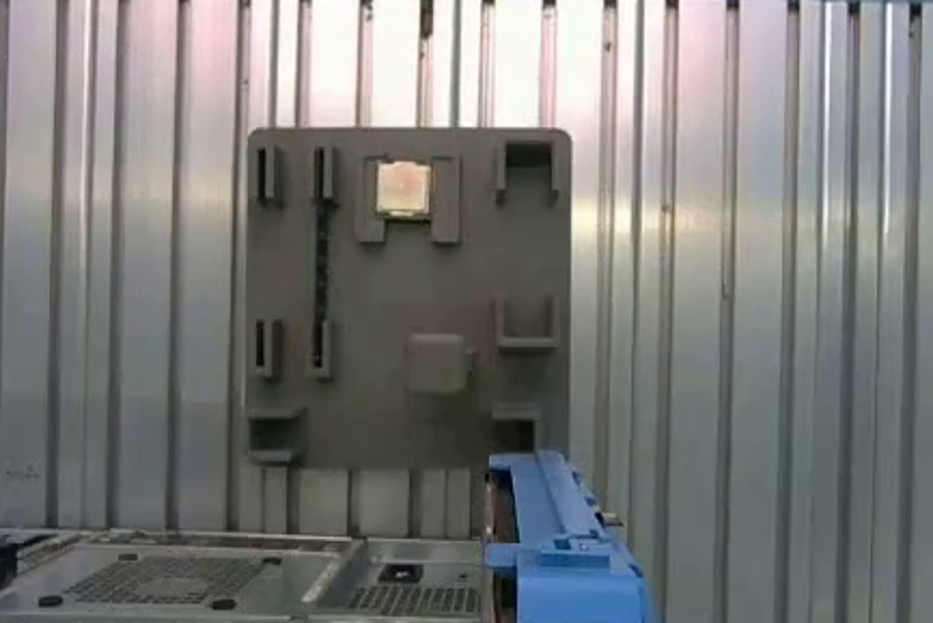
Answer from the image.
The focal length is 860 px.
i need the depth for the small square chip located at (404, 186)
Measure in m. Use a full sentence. The distance from the camera to the small square chip located at (404, 186) is 0.535 meters.
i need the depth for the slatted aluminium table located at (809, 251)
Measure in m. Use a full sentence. The distance from the camera to the slatted aluminium table located at (809, 251) is 0.553 meters.
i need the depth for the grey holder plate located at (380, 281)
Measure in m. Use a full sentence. The distance from the camera to the grey holder plate located at (380, 281) is 0.548 meters.
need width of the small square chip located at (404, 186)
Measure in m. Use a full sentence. The real-world width of the small square chip located at (404, 186) is close to 0.034 meters.
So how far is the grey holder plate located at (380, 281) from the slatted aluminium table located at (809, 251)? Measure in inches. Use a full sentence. Between the grey holder plate located at (380, 281) and the slatted aluminium table located at (809, 251), the distance is 10.9 inches.
